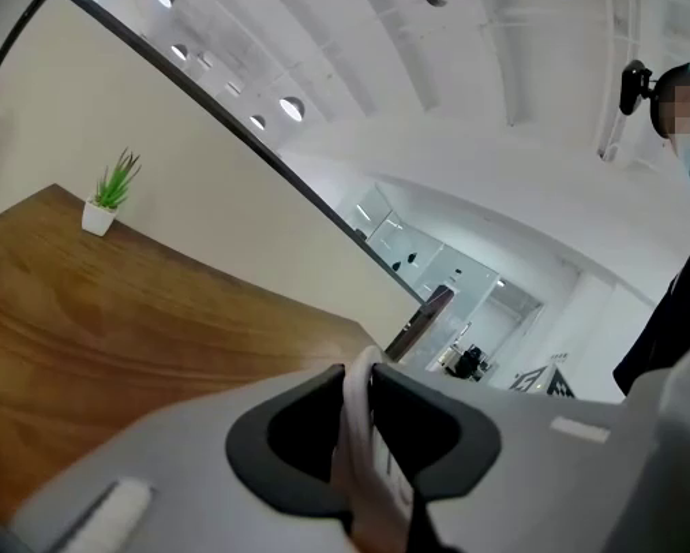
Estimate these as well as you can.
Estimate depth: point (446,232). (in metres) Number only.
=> 3.769
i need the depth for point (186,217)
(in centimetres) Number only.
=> 34.1
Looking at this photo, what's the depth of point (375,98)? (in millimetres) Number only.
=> 3199
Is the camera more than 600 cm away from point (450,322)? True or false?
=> false
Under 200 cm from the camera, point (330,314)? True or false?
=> true
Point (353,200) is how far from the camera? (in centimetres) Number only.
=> 368.3
